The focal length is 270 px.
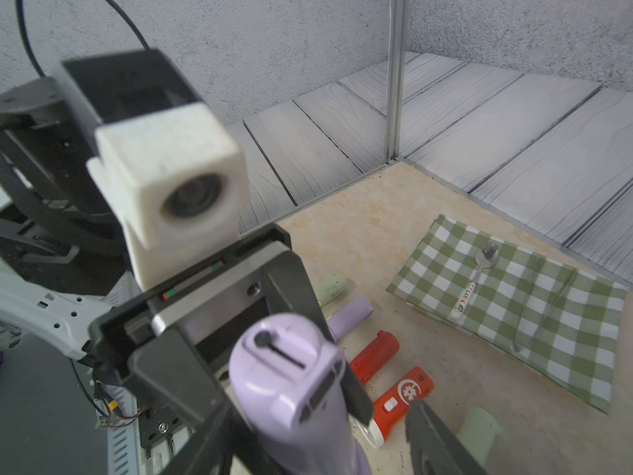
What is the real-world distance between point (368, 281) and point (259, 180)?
1.205 ft

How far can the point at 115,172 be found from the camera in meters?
0.071

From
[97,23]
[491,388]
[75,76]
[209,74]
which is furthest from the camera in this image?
[209,74]

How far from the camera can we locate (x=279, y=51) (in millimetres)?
573

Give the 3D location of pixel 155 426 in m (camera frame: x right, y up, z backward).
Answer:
(-0.237, -0.261, -0.393)

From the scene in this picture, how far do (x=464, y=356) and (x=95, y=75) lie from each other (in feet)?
1.595

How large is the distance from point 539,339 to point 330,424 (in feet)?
1.512

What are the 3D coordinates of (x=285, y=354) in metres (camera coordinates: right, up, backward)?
(-0.010, -0.037, -0.091)

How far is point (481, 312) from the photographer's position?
437 mm

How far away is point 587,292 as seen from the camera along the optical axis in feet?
1.391

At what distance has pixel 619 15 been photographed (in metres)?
0.379

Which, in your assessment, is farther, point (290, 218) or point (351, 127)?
point (351, 127)

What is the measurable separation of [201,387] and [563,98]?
64.4 cm

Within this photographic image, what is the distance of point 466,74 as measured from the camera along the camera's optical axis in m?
0.578

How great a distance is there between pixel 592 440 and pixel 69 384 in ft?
2.567

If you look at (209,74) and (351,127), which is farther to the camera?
(351,127)

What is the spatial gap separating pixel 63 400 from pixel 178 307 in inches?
20.96

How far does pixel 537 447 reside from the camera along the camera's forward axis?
1.039 ft

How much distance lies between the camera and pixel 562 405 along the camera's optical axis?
34.2cm

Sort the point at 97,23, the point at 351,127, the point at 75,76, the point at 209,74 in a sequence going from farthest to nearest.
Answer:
the point at 351,127, the point at 209,74, the point at 97,23, the point at 75,76

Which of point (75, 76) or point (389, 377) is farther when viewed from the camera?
point (389, 377)

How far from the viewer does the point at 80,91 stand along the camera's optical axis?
0.073 m

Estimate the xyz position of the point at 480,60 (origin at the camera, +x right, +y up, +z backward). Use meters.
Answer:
(0.328, 0.327, -0.547)
